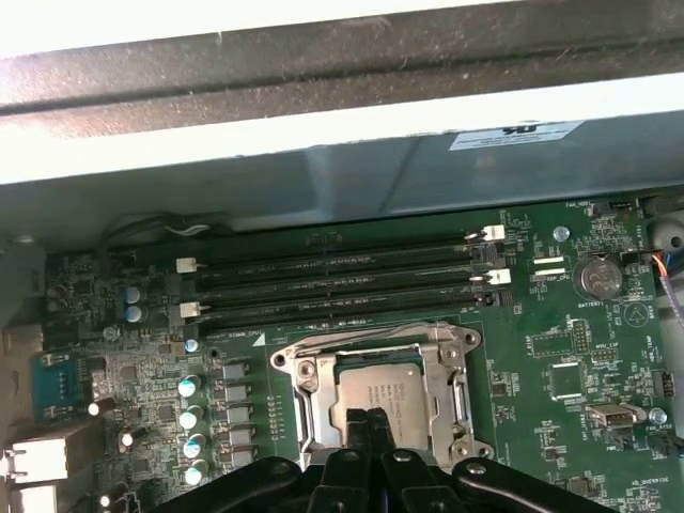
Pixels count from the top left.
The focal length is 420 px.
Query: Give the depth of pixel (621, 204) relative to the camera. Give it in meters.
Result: 0.209 m
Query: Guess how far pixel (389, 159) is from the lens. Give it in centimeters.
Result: 11.4 cm
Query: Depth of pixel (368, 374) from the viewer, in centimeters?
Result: 19.8 cm
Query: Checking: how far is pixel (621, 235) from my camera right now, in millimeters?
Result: 211 mm
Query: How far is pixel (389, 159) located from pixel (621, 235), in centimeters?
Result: 16.2 cm
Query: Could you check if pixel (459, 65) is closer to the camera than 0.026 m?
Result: No
